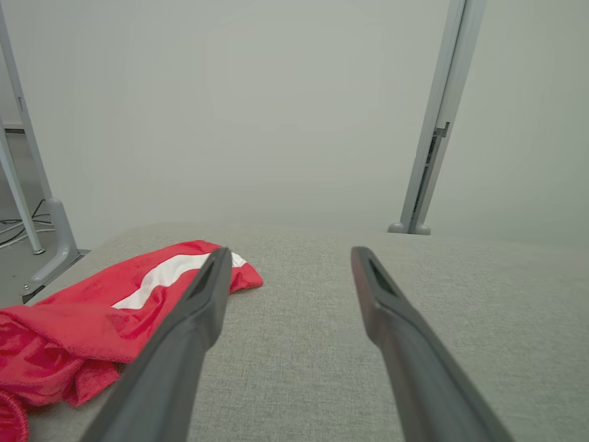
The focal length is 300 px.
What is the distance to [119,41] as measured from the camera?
2.139 ft

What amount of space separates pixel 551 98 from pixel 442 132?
0.24m

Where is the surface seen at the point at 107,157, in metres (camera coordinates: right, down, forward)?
(-0.478, -0.162, 0.767)

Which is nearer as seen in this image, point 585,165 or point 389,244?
point 389,244

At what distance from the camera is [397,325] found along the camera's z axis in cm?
7.2

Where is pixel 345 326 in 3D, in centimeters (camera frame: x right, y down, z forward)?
(4.5, 9.4, 26.6)

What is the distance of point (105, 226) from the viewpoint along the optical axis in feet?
2.81

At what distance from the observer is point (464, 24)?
605 mm

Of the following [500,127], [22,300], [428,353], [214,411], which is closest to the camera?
[428,353]

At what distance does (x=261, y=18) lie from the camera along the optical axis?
0.62m

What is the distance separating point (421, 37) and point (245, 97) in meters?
0.39

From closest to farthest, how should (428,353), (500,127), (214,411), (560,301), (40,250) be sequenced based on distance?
1. (428,353)
2. (214,411)
3. (560,301)
4. (500,127)
5. (40,250)

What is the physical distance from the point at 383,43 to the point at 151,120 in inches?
21.60

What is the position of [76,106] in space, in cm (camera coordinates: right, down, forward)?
(-51.9, -27.4, 71.6)

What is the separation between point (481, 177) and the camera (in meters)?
0.73

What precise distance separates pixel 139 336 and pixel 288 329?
0.12 metres

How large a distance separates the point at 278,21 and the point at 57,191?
72.6cm

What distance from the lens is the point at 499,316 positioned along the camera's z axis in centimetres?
28.4

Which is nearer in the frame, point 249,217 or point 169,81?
point 169,81

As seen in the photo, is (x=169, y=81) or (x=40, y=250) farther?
(x=40, y=250)

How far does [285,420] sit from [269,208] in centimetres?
63.5

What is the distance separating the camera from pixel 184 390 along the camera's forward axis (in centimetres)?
6.4

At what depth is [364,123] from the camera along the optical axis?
69.7cm
